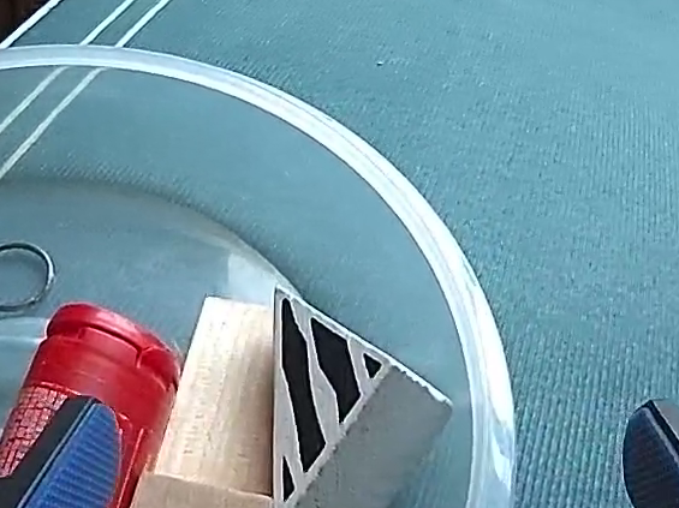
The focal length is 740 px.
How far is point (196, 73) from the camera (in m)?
0.221
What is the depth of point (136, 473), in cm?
13.5
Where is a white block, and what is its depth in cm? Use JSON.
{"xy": [355, 419], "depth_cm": 14.0}
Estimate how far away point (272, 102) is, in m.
0.216
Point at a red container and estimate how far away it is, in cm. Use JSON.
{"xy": [101, 354], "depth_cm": 14.0}
